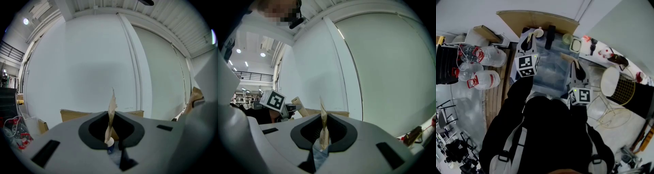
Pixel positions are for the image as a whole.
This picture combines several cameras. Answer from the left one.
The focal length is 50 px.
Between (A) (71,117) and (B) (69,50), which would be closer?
(A) (71,117)

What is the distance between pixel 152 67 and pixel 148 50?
29.0 cm

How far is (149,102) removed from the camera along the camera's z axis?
1.023 feet

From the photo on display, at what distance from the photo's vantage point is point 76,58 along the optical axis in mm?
354

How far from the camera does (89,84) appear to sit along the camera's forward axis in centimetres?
34.3

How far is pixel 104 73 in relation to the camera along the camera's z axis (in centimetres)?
35.3

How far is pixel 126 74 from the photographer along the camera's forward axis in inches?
14.07

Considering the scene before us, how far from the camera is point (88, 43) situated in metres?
0.370

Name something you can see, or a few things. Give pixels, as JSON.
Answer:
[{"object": "cup", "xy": [109, 145]}]

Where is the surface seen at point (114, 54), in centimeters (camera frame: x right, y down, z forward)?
(3.9, -26.4, 37.0)

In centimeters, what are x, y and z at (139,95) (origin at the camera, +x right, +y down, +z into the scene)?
(21.1, 6.2, 33.1)

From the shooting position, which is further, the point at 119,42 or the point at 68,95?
the point at 119,42

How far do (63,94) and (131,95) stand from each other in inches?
20.46

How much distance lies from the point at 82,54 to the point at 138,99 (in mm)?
555

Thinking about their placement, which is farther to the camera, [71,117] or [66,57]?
[66,57]

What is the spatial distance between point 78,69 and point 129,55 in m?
0.424

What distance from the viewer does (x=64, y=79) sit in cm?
33.7

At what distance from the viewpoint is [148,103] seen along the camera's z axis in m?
0.311
